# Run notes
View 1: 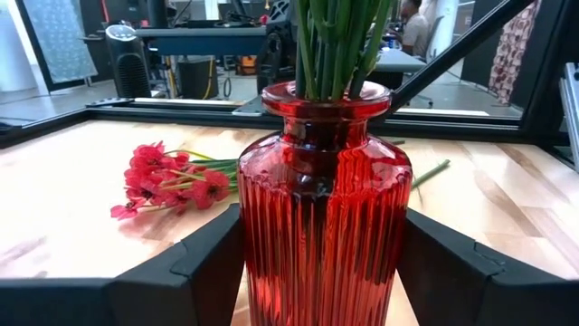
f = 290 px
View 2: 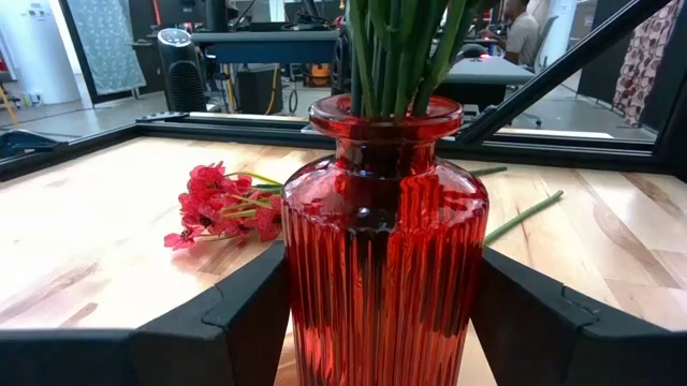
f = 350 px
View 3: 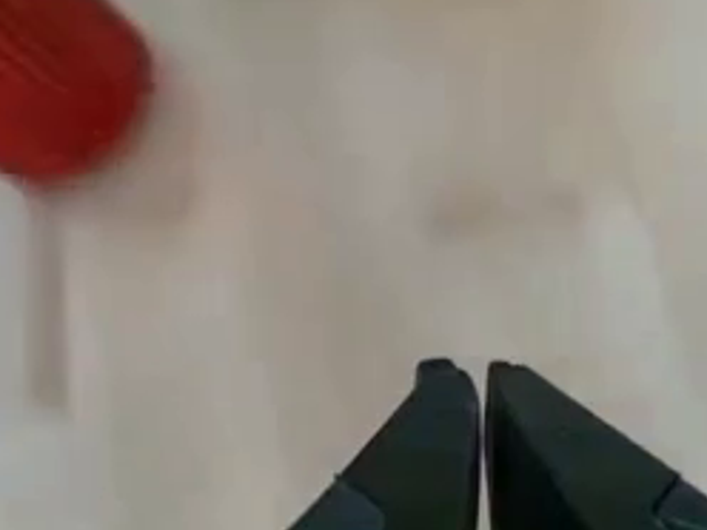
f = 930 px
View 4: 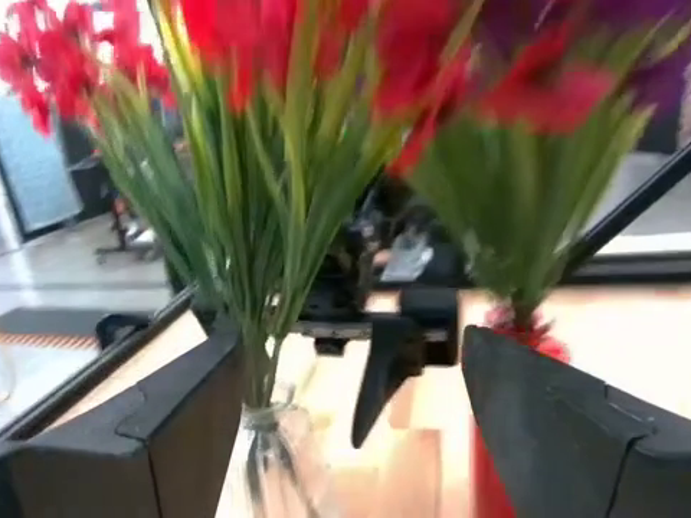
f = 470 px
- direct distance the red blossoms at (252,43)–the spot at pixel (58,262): 4.943 m
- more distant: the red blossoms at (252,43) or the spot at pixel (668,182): The spot at pixel (668,182)
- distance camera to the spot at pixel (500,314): 0.249 m
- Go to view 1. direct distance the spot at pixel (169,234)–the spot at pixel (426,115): 0.418 m
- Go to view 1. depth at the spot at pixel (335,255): 0.079 m
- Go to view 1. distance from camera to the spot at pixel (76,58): 4.727 m
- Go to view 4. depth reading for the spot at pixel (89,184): 5.273 m
